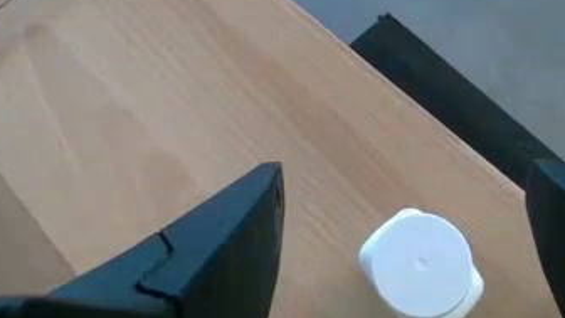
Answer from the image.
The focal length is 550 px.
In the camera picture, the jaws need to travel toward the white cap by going down.
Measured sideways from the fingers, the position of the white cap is 0.012 meters right.
